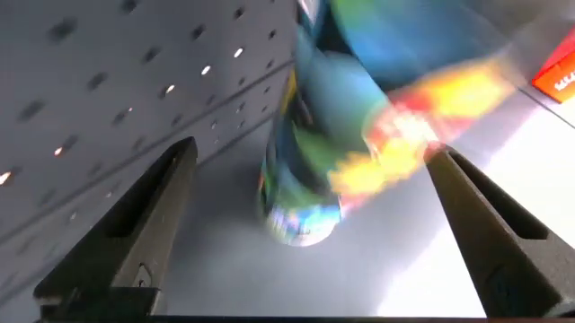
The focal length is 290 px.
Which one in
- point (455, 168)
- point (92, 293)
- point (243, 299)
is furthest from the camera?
point (243, 299)

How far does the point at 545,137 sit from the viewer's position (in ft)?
0.887

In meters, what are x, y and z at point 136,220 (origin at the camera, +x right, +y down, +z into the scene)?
(-0.045, 0.016, 0.087)

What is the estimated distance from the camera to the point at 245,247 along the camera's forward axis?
0.182m

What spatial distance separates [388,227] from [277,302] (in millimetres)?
90

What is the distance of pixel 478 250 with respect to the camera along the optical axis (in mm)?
93

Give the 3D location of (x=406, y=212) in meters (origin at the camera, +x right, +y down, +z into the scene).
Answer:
(0.083, 0.032, 0.211)

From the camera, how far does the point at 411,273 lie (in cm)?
19.3

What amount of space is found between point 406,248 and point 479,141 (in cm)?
12.7

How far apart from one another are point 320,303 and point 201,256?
0.076m

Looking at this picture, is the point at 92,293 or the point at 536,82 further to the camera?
the point at 536,82

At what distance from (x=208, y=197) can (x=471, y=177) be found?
0.148 metres

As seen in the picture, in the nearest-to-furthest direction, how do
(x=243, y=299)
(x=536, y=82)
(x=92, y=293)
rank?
1. (x=92, y=293)
2. (x=243, y=299)
3. (x=536, y=82)

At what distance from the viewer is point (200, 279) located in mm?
170

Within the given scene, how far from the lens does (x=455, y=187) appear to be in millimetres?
103

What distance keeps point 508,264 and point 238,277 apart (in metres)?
0.135

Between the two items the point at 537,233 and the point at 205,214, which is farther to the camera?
the point at 205,214

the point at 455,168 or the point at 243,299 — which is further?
the point at 243,299

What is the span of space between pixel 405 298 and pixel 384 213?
0.182ft

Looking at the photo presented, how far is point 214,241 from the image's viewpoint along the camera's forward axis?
180 millimetres

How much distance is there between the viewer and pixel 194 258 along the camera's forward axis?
174 millimetres

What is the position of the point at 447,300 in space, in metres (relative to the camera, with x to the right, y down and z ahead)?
(0.101, 0.085, 0.189)

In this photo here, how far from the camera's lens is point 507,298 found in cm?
8.1
